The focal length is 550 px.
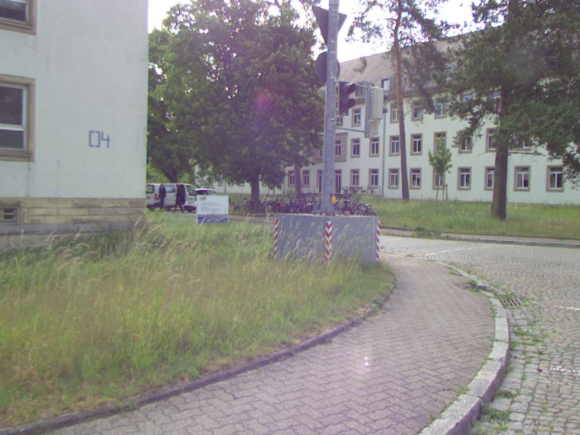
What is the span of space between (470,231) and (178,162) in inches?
1372

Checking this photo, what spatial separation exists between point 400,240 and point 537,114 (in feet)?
23.5

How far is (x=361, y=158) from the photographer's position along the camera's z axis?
6459cm

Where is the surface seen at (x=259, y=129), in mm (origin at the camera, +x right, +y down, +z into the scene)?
(-1723, -4912, 31879)

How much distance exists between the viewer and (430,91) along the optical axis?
4550 centimetres

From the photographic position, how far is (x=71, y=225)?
16.2 m

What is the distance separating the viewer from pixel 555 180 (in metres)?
49.5

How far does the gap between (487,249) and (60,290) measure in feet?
41.3

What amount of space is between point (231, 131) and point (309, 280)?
74.3 feet

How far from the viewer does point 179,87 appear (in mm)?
29847

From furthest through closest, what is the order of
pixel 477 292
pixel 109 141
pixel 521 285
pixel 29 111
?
1. pixel 109 141
2. pixel 29 111
3. pixel 521 285
4. pixel 477 292

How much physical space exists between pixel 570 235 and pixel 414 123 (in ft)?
132

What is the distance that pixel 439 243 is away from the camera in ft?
56.6

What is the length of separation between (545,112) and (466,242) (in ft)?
19.7

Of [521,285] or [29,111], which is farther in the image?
[29,111]

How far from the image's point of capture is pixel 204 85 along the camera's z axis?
94.3ft

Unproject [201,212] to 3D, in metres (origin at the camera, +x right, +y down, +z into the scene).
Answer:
(-3.04, -0.18, 19.11)

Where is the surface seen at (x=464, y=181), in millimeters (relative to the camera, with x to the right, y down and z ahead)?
(17460, -3444, 55542)

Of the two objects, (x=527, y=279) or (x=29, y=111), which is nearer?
(x=527, y=279)

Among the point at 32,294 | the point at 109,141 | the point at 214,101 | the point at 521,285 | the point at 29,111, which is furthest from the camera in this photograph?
the point at 214,101

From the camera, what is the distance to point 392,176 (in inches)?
2419

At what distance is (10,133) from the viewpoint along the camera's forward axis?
17.9 m

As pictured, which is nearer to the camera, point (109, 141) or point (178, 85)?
point (109, 141)
